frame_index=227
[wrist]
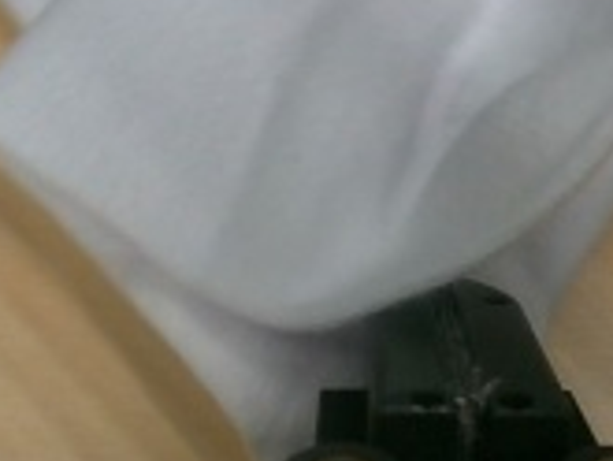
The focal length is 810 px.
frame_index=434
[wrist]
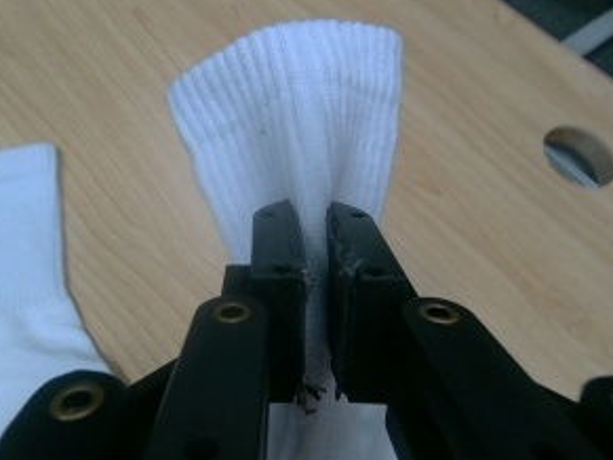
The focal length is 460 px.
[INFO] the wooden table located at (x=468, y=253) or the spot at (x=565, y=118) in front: the wooden table located at (x=468, y=253)
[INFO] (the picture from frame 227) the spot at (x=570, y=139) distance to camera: 10.5 cm
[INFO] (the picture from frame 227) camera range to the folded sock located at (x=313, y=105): 10.6 cm
